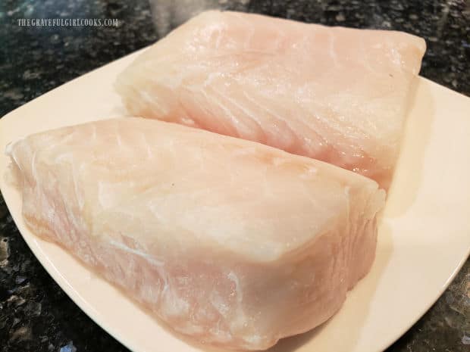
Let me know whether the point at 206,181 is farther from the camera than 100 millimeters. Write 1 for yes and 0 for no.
1
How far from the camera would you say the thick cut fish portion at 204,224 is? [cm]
20.2 centimeters
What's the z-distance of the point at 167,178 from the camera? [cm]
21.7 centimeters
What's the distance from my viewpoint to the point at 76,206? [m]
0.220 meters
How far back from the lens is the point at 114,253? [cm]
21.4 centimeters
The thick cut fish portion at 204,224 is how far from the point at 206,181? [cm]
1.8 centimeters
